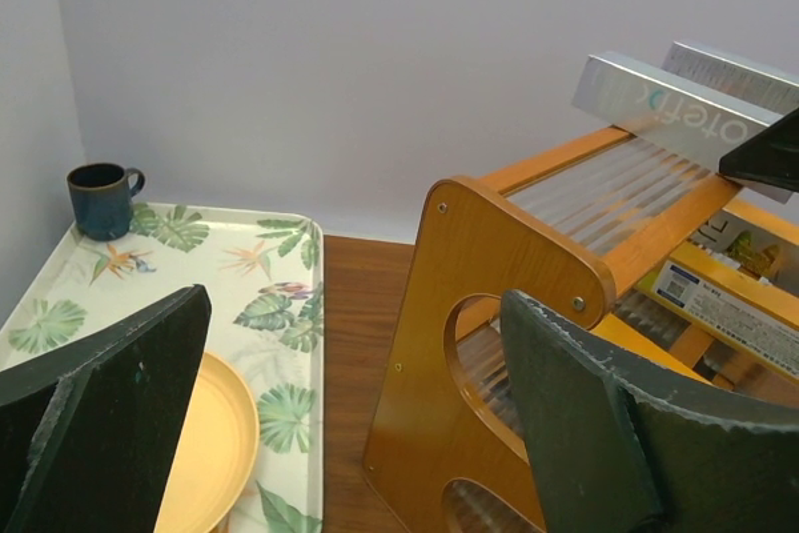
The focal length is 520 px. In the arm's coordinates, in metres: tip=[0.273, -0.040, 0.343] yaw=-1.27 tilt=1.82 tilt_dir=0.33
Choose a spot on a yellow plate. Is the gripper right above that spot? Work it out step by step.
Yellow plate: pixel (217, 447)
Spot straight below the gripper: below the picture
Gap right in the picture ≈ -0.082 m
Gap up in the picture ≈ 0.146 m
Picture right, in the arm's axes = (cos(yaw), sin(yaw)) = (cos(-1.27), sin(-1.27)) = (0.296, -0.955)
Picture up, in the arm's axes = (-sin(yaw), cos(yaw)) = (0.955, 0.296)
Move = gap right * picture right + gap up * picture up = -0.082 * (0.296, -0.955) + 0.146 * (0.955, 0.296) = (0.115, 0.122) m
Target = tip + move = (0.273, -0.040) + (0.115, 0.122) = (0.388, 0.082) m
Distance to move = sqrt(0.115^2 + 0.122^2) = 0.168 m
Lined up (within 0.02 m)? 0.168 >= 0.02, so no
